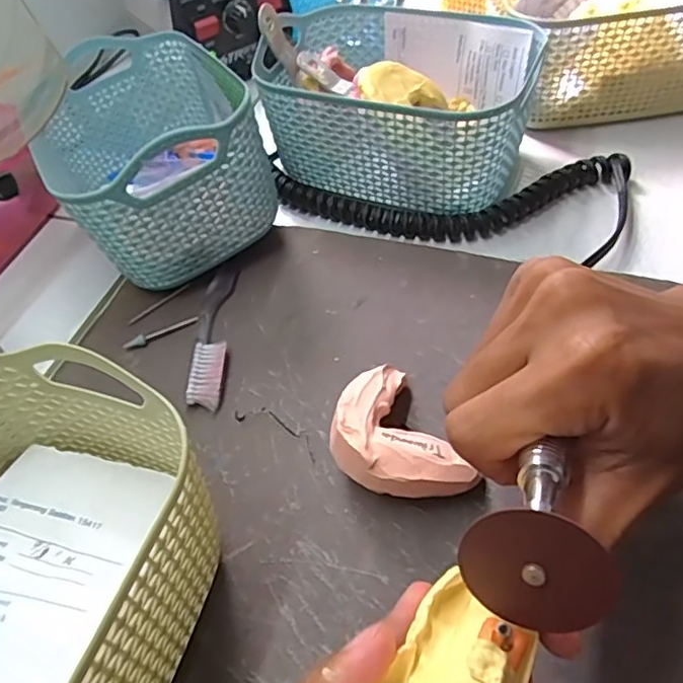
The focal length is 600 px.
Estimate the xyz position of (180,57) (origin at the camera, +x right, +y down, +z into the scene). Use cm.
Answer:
(-11.1, -19.8, 39.8)

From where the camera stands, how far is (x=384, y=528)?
25.7 cm

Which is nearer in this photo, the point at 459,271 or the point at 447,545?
the point at 447,545

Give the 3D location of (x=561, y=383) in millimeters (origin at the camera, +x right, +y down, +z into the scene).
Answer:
(62, 11, 170)

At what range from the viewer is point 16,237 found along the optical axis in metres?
0.390

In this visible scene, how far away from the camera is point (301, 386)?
30.5 cm

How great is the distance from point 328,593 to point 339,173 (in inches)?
9.61

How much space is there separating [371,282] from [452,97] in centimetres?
16.2

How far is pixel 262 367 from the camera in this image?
314 mm

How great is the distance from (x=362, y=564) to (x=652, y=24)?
0.359m

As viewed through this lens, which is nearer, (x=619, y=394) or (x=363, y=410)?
(x=619, y=394)

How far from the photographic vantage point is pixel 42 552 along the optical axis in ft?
0.725

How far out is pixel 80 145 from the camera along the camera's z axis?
40.7 centimetres

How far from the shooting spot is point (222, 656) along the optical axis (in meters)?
0.232

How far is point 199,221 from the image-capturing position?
1.040 ft

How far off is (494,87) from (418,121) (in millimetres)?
106

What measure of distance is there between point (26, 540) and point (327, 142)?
0.852 feet

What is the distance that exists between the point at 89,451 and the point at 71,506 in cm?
2.4

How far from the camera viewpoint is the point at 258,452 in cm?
28.3

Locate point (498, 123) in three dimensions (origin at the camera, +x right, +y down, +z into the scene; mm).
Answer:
(83, -117, 312)

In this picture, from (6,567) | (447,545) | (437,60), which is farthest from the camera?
(437,60)

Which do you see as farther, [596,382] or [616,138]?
[616,138]

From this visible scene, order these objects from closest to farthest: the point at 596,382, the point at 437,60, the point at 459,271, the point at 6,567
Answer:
the point at 596,382 < the point at 6,567 < the point at 459,271 < the point at 437,60
